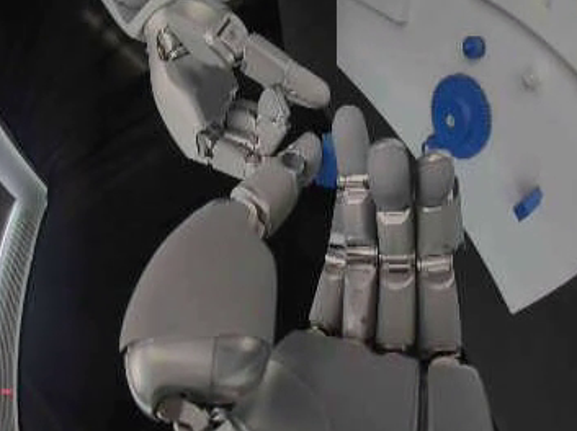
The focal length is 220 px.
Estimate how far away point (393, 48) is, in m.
0.21
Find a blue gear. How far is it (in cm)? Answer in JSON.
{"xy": [460, 106], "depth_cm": 14.4}
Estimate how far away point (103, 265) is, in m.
0.68
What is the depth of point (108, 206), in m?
0.84
